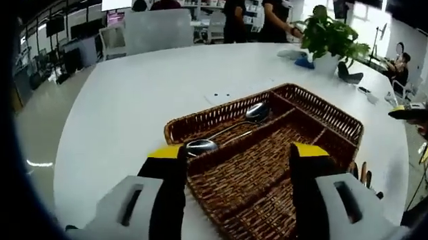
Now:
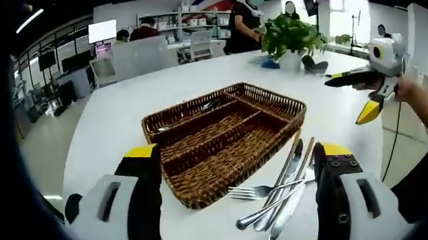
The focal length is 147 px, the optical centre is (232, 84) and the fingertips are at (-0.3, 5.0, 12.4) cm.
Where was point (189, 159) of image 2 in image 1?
[244, 194]
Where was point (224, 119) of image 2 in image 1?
[277, 132]
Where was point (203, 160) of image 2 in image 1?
[263, 195]
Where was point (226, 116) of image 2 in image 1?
[279, 128]
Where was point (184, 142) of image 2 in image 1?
[230, 165]
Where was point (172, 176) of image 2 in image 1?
[225, 219]
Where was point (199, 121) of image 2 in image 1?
[253, 136]
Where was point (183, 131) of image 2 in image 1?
[230, 150]
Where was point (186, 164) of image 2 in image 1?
[241, 202]
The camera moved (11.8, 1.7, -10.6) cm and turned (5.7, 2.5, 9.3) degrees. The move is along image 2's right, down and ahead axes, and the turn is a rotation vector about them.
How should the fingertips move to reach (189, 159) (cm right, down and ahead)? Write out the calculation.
Match in image 1: (244, 194)
Lens distortion: too large to triangulate
Depth ≈ 22.9 cm
Right of the camera ≈ -7.7 cm
Down from the camera ≈ 13.5 cm
Offset = (right, down, depth) - fingertips = (-7.7, 13.5, 22.9) - (-0.3, 5.0, 12.4) = (-7.4, 8.5, 10.5) cm
Is that point where the fingertips would close? no
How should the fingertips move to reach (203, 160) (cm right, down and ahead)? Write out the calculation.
Match in image 1: (263, 195)
Lens distortion: too large to triangulate
Depth ≈ 24.9 cm
Right of the camera ≈ -5.6 cm
Down from the camera ≈ 14.6 cm
Offset = (right, down, depth) - fingertips = (-5.6, 14.6, 24.9) - (-0.3, 5.0, 12.4) = (-5.3, 9.6, 12.5) cm
Is that point where the fingertips would close? no
